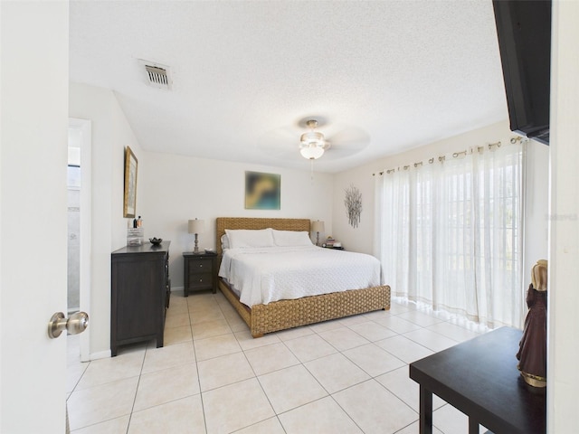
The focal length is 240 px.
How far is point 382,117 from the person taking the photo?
2656 mm

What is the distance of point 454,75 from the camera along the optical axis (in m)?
1.89

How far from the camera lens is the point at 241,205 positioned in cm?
474

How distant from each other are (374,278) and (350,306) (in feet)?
1.91

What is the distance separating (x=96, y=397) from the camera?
1648mm

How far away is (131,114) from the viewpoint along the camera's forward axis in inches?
105

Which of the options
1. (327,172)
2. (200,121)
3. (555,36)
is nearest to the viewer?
(555,36)

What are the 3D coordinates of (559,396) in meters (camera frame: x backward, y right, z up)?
(-0.32, 0.36, -0.24)

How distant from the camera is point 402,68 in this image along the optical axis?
181 centimetres

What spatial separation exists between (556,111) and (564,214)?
142 millimetres

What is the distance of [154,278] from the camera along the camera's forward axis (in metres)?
2.28

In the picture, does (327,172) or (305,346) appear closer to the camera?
(305,346)

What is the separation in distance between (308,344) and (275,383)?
0.67 meters

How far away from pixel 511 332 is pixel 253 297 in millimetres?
2046

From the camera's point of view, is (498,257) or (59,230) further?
(498,257)

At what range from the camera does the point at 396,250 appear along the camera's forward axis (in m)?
3.89

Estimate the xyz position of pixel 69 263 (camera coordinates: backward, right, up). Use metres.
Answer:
(-3.09, -2.84, -0.60)

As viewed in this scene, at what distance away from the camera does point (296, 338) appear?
2521 mm

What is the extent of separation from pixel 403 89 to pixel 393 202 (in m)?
2.19

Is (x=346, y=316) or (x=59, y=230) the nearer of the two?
(x=59, y=230)

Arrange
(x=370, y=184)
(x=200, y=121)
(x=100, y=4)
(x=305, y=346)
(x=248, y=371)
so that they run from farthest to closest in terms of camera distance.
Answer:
(x=370, y=184)
(x=200, y=121)
(x=305, y=346)
(x=248, y=371)
(x=100, y=4)

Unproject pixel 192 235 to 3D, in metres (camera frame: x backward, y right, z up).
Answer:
(-4.35, -1.77, -0.34)

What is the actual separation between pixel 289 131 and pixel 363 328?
2559mm
